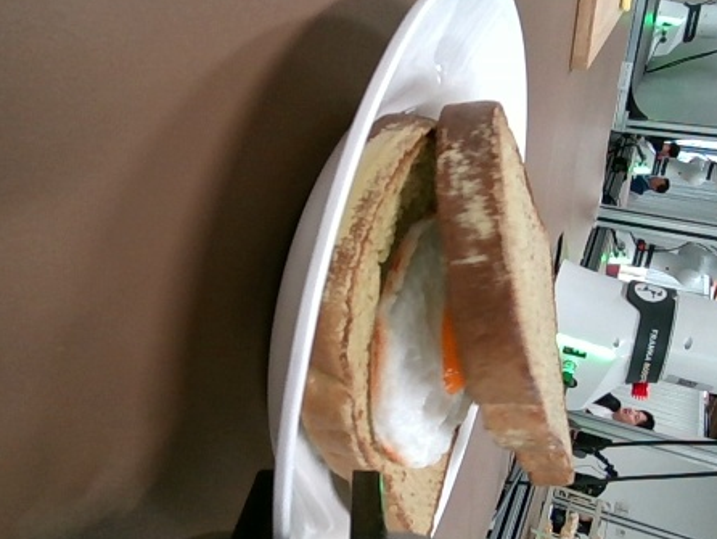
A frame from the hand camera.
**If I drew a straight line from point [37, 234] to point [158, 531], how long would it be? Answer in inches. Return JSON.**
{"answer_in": 3.2}

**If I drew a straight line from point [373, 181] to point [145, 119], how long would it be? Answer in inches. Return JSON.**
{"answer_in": 2.7}

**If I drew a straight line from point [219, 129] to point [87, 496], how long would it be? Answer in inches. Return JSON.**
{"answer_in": 3.2}

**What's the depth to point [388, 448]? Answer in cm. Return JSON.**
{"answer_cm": 19.0}

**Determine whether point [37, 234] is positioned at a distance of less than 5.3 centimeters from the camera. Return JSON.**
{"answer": false}

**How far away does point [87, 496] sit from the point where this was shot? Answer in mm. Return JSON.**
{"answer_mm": 123}

